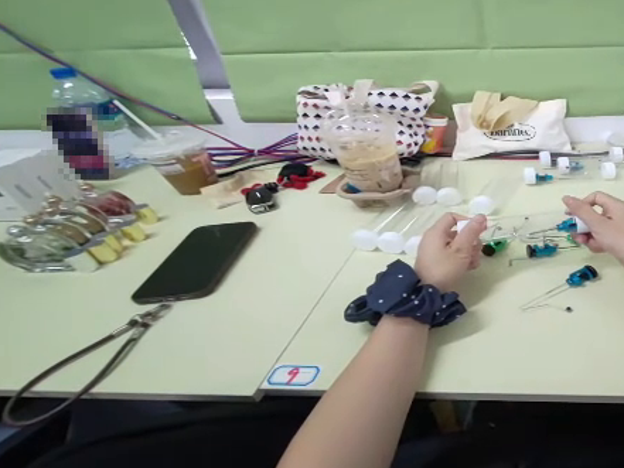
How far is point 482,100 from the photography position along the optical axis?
26.72 inches

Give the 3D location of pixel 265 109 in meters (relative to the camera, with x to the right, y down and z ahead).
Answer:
(-0.082, -0.297, 0.905)

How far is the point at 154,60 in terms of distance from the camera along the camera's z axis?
0.891 metres

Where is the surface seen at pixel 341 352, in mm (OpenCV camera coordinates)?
(29, 140, 452)

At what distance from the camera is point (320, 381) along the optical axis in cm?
43.7

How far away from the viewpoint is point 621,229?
34.8 centimetres

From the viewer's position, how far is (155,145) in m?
0.837

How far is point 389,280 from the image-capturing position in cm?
41.3

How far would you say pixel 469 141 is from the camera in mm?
726

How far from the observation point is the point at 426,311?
39.0cm

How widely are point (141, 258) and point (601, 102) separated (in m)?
0.726

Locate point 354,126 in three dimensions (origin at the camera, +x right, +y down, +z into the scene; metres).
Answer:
(0.046, -0.178, 0.587)

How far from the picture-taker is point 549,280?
16.92 inches
